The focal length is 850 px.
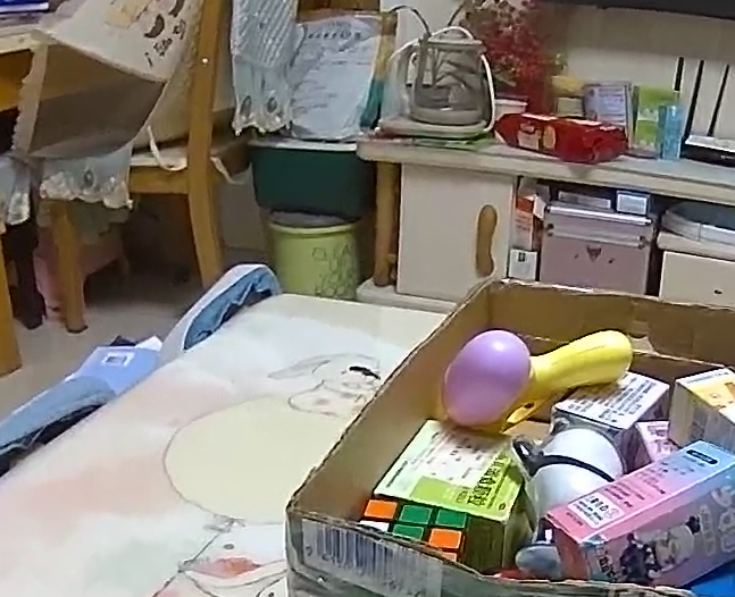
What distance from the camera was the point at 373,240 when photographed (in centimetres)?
184.7

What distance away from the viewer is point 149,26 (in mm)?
1545

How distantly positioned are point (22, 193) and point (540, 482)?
1.63m

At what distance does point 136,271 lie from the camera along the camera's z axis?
2.23m

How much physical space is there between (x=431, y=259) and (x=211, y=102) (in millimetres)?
535

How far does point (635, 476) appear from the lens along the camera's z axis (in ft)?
1.10

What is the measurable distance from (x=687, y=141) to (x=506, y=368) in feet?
4.55

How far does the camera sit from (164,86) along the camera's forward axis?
163.2cm

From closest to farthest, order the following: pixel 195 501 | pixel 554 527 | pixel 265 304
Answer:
pixel 554 527 < pixel 195 501 < pixel 265 304

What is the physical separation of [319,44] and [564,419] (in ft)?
5.31

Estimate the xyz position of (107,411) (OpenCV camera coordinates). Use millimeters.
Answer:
(-189, 77, 590)

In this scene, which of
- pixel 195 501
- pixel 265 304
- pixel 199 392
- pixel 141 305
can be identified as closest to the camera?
pixel 195 501

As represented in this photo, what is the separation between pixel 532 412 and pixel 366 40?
1551 mm

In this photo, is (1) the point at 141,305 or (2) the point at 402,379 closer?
(2) the point at 402,379

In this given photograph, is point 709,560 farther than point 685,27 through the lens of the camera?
No

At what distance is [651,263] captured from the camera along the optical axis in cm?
147.7

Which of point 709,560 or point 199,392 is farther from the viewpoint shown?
point 199,392

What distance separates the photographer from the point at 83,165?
172.2 cm

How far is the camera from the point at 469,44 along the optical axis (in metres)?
1.62

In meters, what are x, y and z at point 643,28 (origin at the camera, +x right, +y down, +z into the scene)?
(0.557, -0.577, 1.637)

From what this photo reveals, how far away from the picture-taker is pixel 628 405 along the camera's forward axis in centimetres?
41.2

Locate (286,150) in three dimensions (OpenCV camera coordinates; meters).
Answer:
(-0.174, -0.321, 1.802)

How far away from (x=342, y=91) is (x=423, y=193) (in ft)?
1.20
